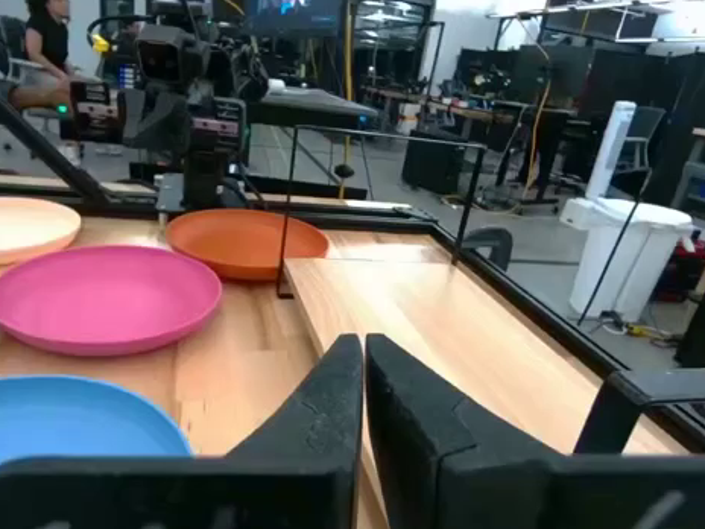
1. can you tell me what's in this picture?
a robot gripper hovers over a wooden tabletop with some colorful plates, a wooden board and a black wire frame, with another robot arm and a cluttered workspace behind.
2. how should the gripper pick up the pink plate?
pinch it gently by the rim and keep it level as you lift.
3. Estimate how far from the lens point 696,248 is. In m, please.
2.532 meters
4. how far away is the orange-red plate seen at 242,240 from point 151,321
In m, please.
0.219 meters
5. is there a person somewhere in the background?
yes, at the upper left
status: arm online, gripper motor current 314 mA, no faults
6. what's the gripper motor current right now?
314 mA
